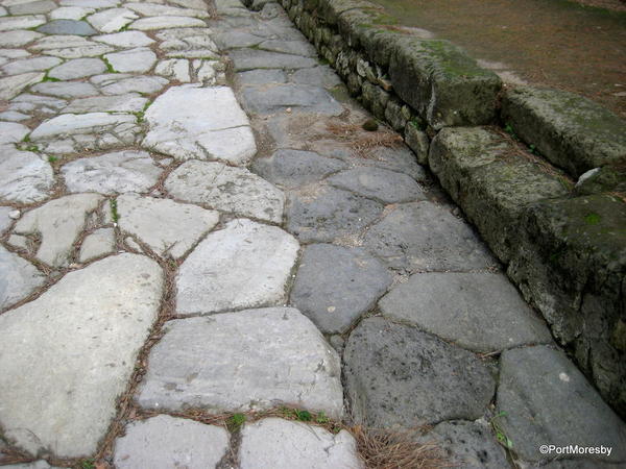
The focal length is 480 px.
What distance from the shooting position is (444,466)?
1.35 metres

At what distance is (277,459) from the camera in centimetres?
132

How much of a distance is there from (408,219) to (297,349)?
0.98 m

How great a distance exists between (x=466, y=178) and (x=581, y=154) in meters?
0.47

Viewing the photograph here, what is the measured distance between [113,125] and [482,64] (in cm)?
229

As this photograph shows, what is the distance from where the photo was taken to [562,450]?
1.40 metres

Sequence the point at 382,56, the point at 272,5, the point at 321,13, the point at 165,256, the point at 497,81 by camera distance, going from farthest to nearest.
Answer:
the point at 272,5 → the point at 321,13 → the point at 382,56 → the point at 497,81 → the point at 165,256

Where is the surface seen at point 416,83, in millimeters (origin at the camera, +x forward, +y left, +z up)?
(2709, -585, 849)

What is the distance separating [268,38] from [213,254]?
3.32 m

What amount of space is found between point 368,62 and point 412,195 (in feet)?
4.20

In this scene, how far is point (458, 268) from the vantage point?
2.04m

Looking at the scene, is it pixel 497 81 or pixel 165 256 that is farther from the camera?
pixel 497 81

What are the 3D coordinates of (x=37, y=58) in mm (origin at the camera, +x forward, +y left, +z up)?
(4047, 2321, 1479)

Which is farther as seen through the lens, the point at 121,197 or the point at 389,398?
the point at 121,197

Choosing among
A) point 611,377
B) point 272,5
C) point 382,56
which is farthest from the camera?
point 272,5

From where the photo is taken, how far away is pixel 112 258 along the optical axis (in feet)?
6.42

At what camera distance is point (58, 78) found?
373cm

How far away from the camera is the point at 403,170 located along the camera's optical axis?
273 cm

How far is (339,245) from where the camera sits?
215cm

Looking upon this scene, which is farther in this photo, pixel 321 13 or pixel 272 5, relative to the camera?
pixel 272 5

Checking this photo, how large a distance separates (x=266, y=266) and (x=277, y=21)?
4.06 metres

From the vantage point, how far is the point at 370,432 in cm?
143

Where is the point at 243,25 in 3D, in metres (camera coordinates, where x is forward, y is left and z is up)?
(5.04, 0.73, 2.19)
